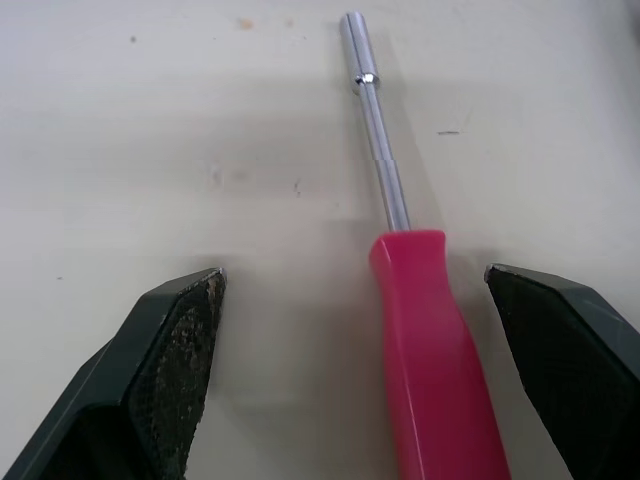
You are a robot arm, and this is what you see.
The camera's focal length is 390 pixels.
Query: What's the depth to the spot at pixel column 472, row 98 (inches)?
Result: 5.2 in
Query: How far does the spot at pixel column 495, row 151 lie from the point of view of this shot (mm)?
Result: 123 mm
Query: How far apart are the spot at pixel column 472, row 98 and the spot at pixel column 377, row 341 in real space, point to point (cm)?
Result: 8.7 cm
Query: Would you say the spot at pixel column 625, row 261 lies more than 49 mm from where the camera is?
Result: Yes
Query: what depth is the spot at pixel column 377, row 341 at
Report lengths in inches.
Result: 4.0 in
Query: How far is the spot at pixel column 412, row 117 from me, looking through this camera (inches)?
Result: 5.0 in
